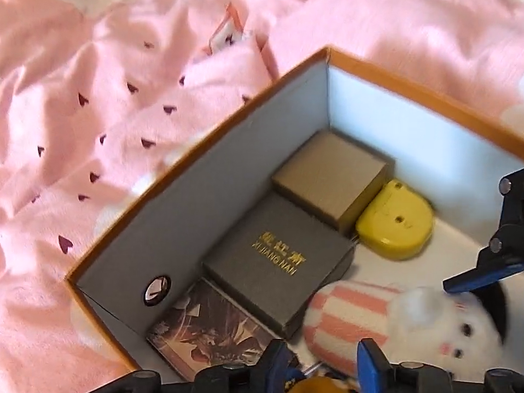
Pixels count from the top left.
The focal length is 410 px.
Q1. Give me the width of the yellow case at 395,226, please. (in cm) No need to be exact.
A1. 5 centimeters

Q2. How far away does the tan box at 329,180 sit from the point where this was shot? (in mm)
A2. 278 millimeters

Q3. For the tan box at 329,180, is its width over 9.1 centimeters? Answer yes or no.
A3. No

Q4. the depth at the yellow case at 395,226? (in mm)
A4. 289 millimeters

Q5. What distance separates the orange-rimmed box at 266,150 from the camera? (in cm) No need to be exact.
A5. 26 centimeters

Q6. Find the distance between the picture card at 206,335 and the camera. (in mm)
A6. 251 millimeters

